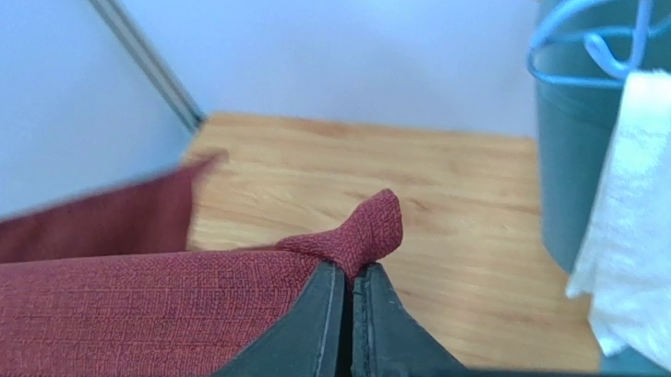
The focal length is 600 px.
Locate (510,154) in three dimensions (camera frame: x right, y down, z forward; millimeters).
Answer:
(235, -45, 793)

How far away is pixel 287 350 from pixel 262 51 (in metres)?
0.839

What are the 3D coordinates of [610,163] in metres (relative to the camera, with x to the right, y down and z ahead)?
(0.167, -0.015, 0.357)

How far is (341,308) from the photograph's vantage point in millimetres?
108

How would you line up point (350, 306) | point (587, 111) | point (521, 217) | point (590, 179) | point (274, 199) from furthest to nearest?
1. point (274, 199)
2. point (521, 217)
3. point (590, 179)
4. point (587, 111)
5. point (350, 306)

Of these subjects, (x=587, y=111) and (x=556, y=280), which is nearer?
(x=587, y=111)

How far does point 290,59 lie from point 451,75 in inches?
9.68

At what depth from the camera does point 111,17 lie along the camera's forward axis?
93.7 cm

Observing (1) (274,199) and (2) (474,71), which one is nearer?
(2) (474,71)

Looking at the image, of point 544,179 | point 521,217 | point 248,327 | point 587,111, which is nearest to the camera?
point 248,327

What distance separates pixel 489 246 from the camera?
2.366 feet

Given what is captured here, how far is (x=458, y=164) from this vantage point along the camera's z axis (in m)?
0.816

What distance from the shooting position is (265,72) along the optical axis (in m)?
0.928

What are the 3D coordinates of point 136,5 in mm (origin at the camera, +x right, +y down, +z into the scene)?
(-305, -279, 921)

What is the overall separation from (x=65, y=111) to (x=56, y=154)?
65 mm

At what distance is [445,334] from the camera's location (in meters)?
0.672

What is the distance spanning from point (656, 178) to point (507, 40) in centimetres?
38.1

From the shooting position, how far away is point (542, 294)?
660 mm

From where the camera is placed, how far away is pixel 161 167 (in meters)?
1.071

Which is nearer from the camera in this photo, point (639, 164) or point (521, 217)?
point (639, 164)

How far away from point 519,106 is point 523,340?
300 mm

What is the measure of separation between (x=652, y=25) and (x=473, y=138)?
0.528 meters

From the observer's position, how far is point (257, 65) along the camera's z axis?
36.16 inches
